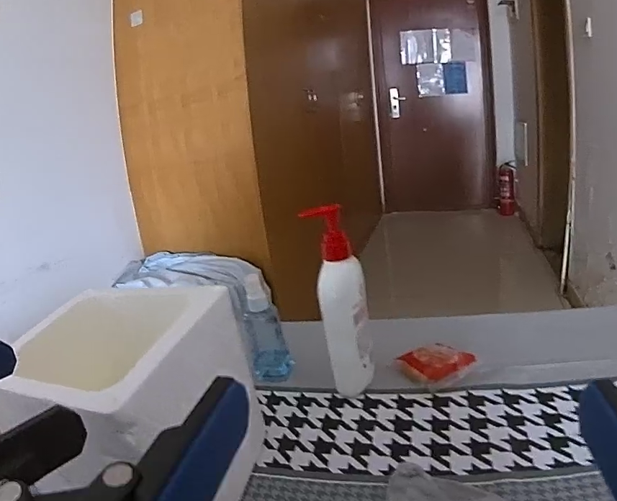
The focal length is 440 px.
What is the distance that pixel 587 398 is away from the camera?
8.9cm

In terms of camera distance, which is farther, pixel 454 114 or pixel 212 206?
pixel 454 114

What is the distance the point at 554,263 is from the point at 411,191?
1.70m

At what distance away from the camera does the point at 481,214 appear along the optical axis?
3526 millimetres

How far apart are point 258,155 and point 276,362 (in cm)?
112.1

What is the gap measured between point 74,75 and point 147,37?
31.2 centimetres

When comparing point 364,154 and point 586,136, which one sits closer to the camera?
point 586,136

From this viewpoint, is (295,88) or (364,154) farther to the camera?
(364,154)

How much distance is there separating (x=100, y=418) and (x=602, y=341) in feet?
1.70

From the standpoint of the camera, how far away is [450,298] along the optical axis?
2237mm

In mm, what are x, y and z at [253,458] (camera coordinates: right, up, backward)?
(-59, -187, -372)

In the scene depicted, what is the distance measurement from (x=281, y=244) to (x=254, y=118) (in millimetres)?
498

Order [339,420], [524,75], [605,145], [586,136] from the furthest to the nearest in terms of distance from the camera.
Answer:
[524,75], [586,136], [605,145], [339,420]

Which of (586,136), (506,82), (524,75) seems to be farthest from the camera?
(506,82)

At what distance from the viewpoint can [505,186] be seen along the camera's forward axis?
11.163ft

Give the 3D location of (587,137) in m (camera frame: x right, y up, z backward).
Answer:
(1.145, 0.495, -1.538)

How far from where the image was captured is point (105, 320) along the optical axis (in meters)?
0.40

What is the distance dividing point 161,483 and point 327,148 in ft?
7.72

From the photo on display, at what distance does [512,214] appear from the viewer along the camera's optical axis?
3408 millimetres

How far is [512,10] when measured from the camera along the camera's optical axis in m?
2.84

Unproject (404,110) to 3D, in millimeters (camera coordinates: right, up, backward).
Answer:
(801, 1223, -3640)

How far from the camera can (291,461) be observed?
1.235ft

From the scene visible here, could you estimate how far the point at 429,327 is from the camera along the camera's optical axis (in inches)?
21.84
